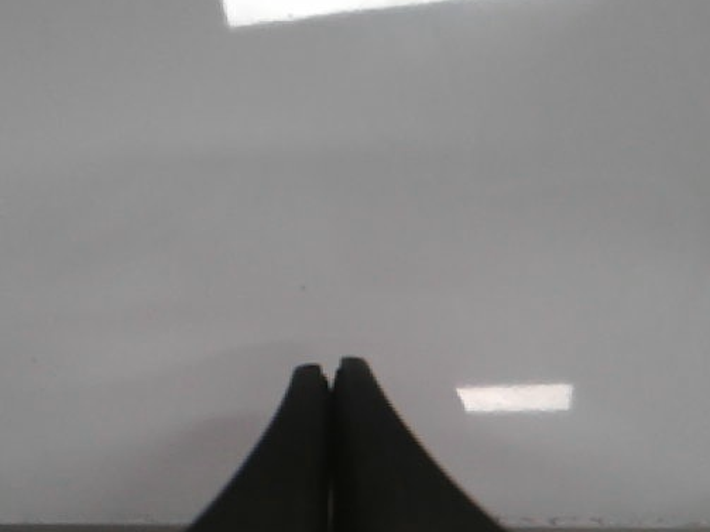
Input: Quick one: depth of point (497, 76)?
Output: 0.159 m.
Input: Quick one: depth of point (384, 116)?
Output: 0.160 m.
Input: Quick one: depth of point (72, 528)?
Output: 0.154 m.
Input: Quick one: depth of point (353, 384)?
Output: 0.105 m.
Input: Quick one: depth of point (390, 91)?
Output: 0.160 m.
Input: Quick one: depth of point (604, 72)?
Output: 0.159 m.
